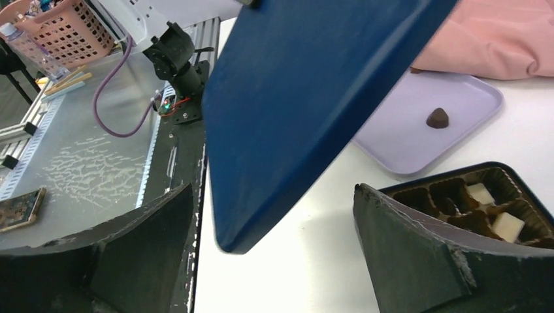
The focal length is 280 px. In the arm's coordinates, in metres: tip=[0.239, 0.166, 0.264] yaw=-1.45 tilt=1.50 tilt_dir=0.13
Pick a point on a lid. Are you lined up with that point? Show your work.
Lid: at (316, 59)
Where the gripper would land if it went straight down: (272, 189)
Offset right in the image ≈ 0.033 m
Offset up in the image ≈ 0.034 m
Image right, in the arm's axes = (cos(yaw), sin(yaw)) = (cos(-1.45), sin(-1.45)) = (0.121, -0.993)
Image up, in the arm's axes = (-sin(yaw), cos(yaw)) = (0.993, 0.121)
Move = offset right * image right + offset up * image up = 0.033 * (0.121, -0.993) + 0.034 * (0.993, 0.121) = (0.038, -0.029) m
New position = tip + move = (0.239, 0.166) + (0.038, -0.029) = (0.277, 0.137) m
Distance to move = sqrt(0.038^2 + (-0.029)^2) = 0.048 m
Lined up (within 0.02 m)? 0.048 >= 0.02, so no
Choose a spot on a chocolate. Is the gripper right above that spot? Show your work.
Chocolate: at (437, 120)
Where the gripper would land if it went straight down: (272, 189)
Offset right in the image ≈ 0.195 m
Offset up in the image ≈ 0.217 m
Image right, in the arm's axes = (cos(yaw), sin(yaw)) = (cos(-1.45), sin(-1.45)) = (0.121, -0.993)
Image up, in the arm's axes = (-sin(yaw), cos(yaw)) = (0.993, 0.121)
Move = offset right * image right + offset up * image up = 0.195 * (0.121, -0.993) + 0.217 * (0.993, 0.121) = (0.239, -0.167) m
New position = tip + move = (0.239, 0.166) + (0.239, -0.167) = (0.478, -0.001) m
Distance to move = sqrt(0.239^2 + (-0.167)^2) = 0.292 m
Lined up (within 0.02 m)? 0.292 >= 0.02, so no
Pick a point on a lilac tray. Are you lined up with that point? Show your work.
Lilac tray: at (404, 145)
Where the gripper would land if it went straight down: (272, 189)
Offset right in the image ≈ 0.143 m
Offset up in the image ≈ 0.190 m
Image right, in the arm's axes = (cos(yaw), sin(yaw)) = (cos(-1.45), sin(-1.45)) = (0.121, -0.993)
Image up, in the arm's axes = (-sin(yaw), cos(yaw)) = (0.993, 0.121)
Move = offset right * image right + offset up * image up = 0.143 * (0.121, -0.993) + 0.190 * (0.993, 0.121) = (0.206, -0.119) m
New position = tip + move = (0.239, 0.166) + (0.206, -0.119) = (0.445, 0.047) m
Distance to move = sqrt(0.206^2 + (-0.119)^2) = 0.238 m
Lined up (within 0.02 m)? 0.238 >= 0.02, so no
